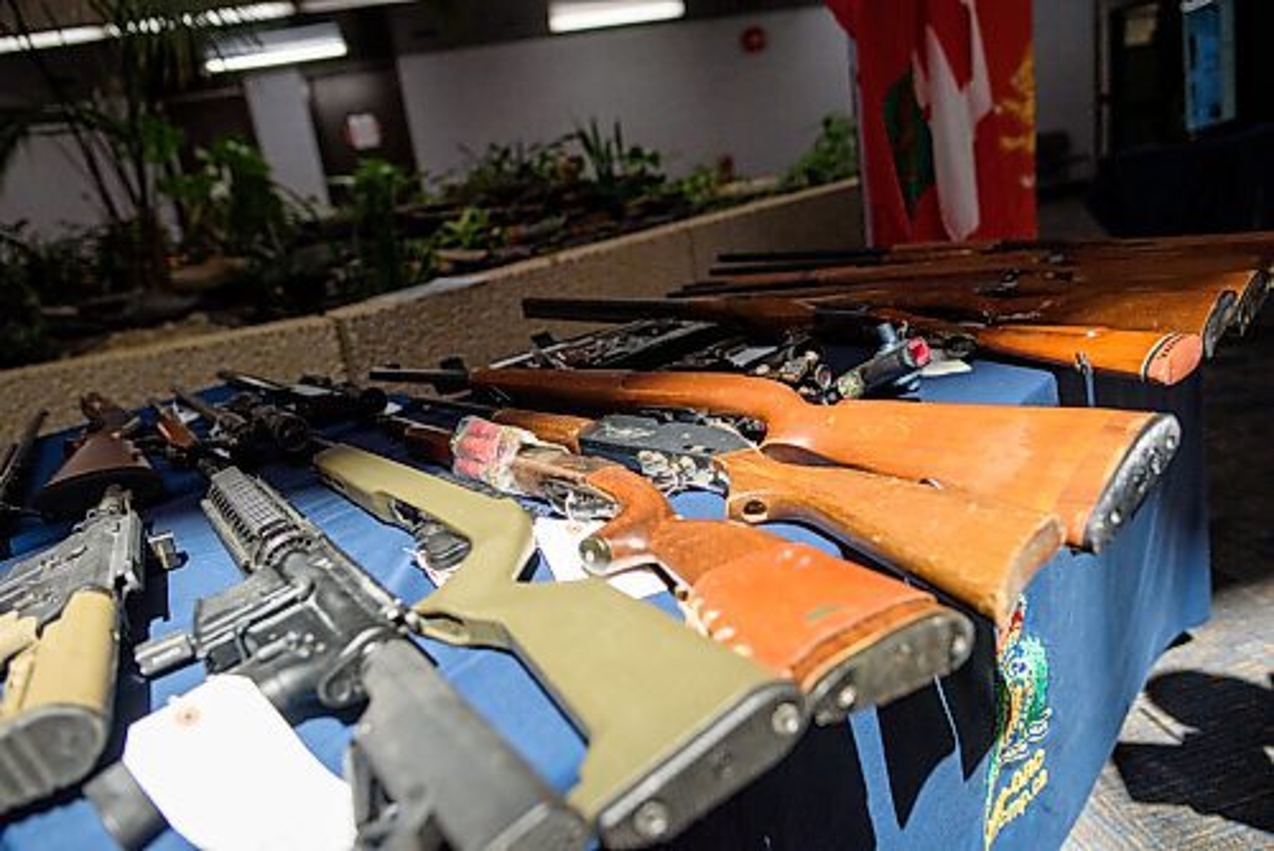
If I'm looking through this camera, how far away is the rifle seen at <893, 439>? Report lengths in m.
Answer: Approx. 1.125 m.
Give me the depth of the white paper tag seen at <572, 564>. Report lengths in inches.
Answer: Approx. 43.9 in.
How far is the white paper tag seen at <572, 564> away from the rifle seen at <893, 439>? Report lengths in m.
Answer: Approx. 0.345 m.
